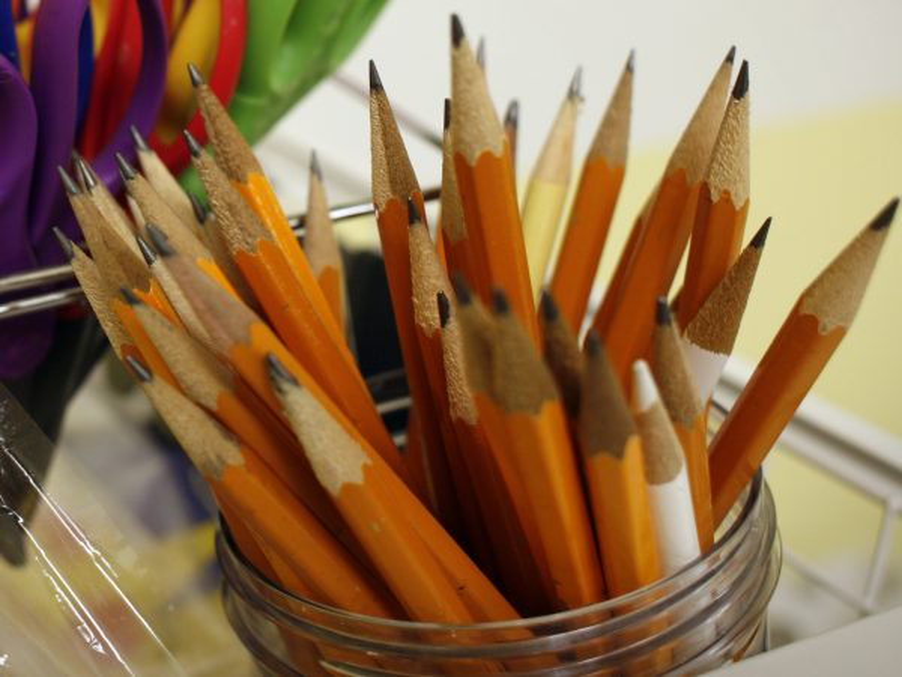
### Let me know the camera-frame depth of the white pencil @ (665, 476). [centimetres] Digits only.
20.0

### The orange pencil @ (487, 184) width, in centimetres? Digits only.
0.7

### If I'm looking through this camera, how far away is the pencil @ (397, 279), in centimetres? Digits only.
23.7

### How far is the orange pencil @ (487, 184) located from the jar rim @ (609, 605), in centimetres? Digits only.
5.9

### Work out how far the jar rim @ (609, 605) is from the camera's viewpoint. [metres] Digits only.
0.209

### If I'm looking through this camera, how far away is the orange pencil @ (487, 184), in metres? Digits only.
0.213

